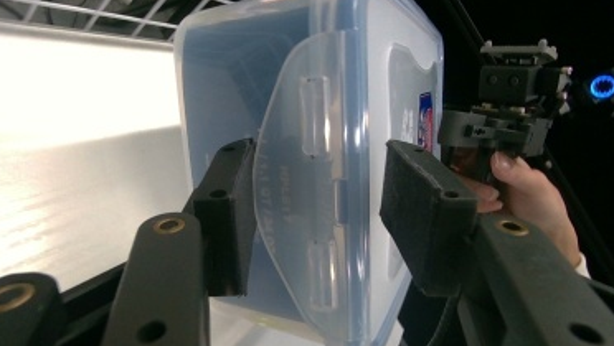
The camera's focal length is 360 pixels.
The camera's distance to the spot at pixel x=142, y=109 comes out to 16 inches.
The camera's distance to the spot at pixel x=230, y=198 comes out to 3 inches.
The camera's distance to the spot at pixel x=588, y=218 comes out to 44 inches.
The camera's distance to the spot at pixel x=5, y=183 comes out to 11 inches.
The camera's distance to the spot at pixel x=80, y=228 comes out to 12 inches.
